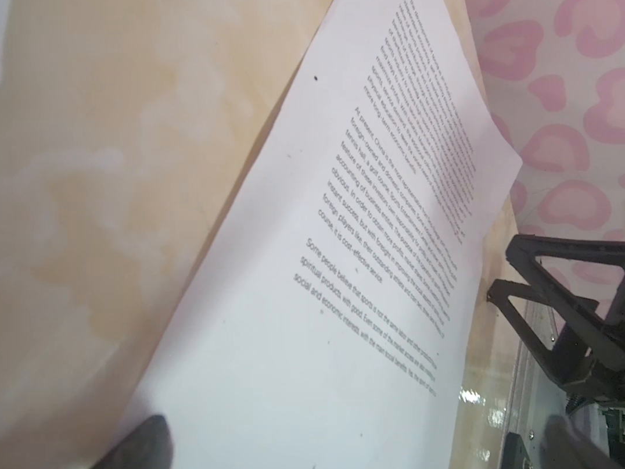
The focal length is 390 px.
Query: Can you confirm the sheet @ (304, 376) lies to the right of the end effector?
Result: no
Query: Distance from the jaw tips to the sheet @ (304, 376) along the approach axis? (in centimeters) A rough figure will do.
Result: around 4 centimeters
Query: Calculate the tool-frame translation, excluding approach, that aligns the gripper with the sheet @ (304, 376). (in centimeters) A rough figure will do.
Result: left by 2 centimeters, down by 2 centimeters
